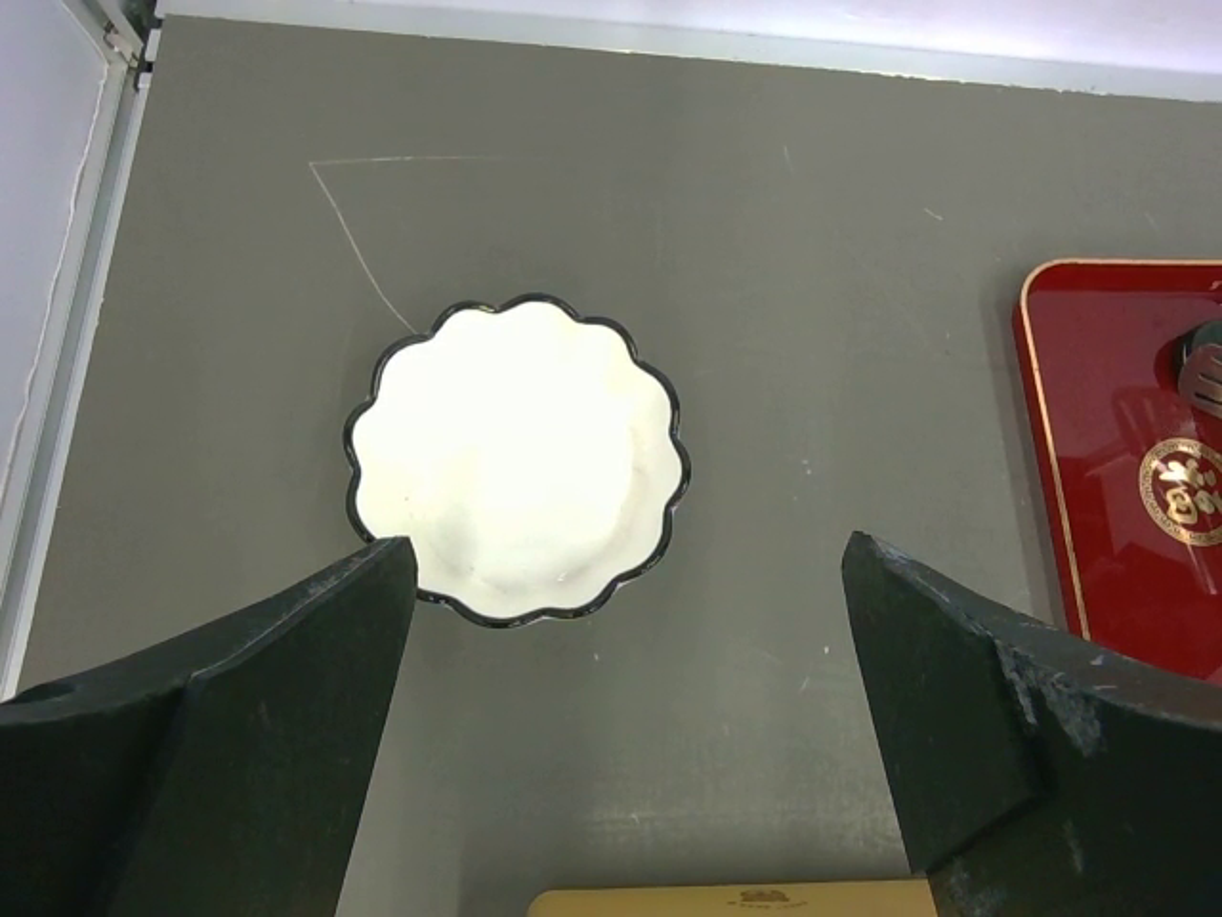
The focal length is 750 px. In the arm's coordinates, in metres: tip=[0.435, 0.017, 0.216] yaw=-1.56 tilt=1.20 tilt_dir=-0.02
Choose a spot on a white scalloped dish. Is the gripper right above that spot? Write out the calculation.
White scalloped dish: at (516, 447)
Going straight down, the gripper lands at: (590, 643)
Offset right in the picture ≈ -0.036 m
Offset up in the picture ≈ 0.083 m
Picture right, in the arm's axes = (cos(yaw), sin(yaw)) = (cos(-1.56), sin(-1.56)) = (0.011, -1.000)
Picture up, in the arm's axes = (-sin(yaw), cos(yaw)) = (1.000, 0.011)
Move = offset right × picture right + offset up × picture up = -0.036 × (0.011, -1.000) + 0.083 × (1.000, 0.011) = (0.083, 0.037) m
New position = tip + move = (0.435, 0.017) + (0.083, 0.037) = (0.518, 0.054) m
Length of the move = √(0.083² + 0.037²) = 0.091 m
Lined up (within 0.02 m)? 0.091 ≥ 0.02, so no
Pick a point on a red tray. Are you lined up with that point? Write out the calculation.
Red tray: at (1131, 457)
Going straight down, the gripper lands at: (590, 643)
Offset right in the picture ≈ 0.273 m
Offset up in the picture ≈ 0.093 m
Picture right, in the arm's axes = (cos(yaw), sin(yaw)) = (cos(-1.56), sin(-1.56)) = (0.011, -1.000)
Picture up, in the arm's axes = (-sin(yaw), cos(yaw)) = (1.000, 0.011)
Move = offset right × picture right + offset up × picture up = 0.273 × (0.011, -1.000) + 0.093 × (1.000, 0.011) = (0.096, -0.272) m
New position = tip + move = (0.435, 0.017) + (0.096, -0.272) = (0.531, -0.255) m
Length of the move = √(0.096² + (-0.272)²) = 0.288 m
Lined up (within 0.02 m)? 0.288 ≥ 0.02, so no
